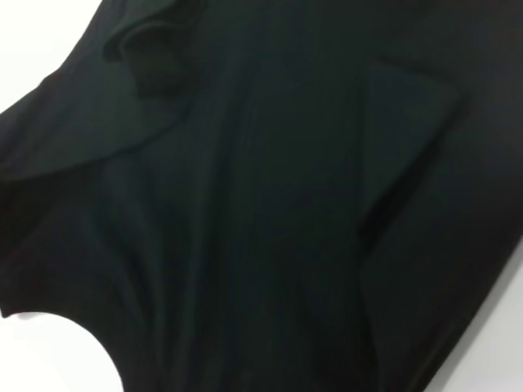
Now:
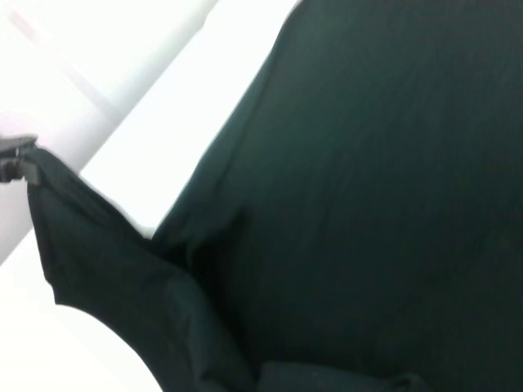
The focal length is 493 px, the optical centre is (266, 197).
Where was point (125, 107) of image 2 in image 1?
out of view
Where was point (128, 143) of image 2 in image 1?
out of view
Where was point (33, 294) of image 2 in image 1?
out of view
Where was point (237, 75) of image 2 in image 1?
out of view
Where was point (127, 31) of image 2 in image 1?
out of view
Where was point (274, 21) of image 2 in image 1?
out of view
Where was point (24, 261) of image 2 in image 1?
out of view
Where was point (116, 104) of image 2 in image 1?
out of view
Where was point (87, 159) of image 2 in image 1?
out of view
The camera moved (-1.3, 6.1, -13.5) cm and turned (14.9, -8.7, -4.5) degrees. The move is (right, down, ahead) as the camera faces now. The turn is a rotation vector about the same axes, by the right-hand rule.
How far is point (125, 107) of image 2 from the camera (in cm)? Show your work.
Same point in image 1: out of view, so can't triangulate
Estimated depth: about 92.9 cm
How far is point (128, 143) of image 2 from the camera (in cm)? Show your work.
Same point in image 1: out of view, so can't triangulate
Estimated depth: about 78.7 cm
